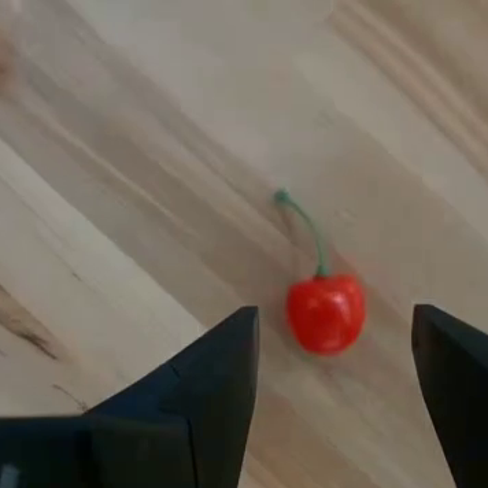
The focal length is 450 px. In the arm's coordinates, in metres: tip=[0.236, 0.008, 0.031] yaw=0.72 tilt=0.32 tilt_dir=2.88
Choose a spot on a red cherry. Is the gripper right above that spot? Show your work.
Red cherry: pixel (324, 314)
Where the gripper would land: (349, 303)
Error right in the image: about -0.007 m
Error up in the image: about -0.003 m
Image right, in the arm's axes = (cos(yaw), sin(yaw)) = (cos(0.72), sin(0.72)) = (0.752, 0.659)
Image up, in the arm's axes = (-sin(yaw), cos(yaw)) = (-0.659, 0.752)
Move = error right * image right + error up * image up = -0.007 * (0.752, 0.659) + (-0.003) * (-0.659, 0.752) = (-0.003, -0.007) m
Goal = tip + move = (0.236, 0.008) + (-0.003, -0.007) = (0.233, 0.001) m
Length of the move = sqrt((-0.003)^2 + (-0.007)^2) = 0.008 m
Lined up (within 0.02 m)? 0.008 < 0.02, so yes
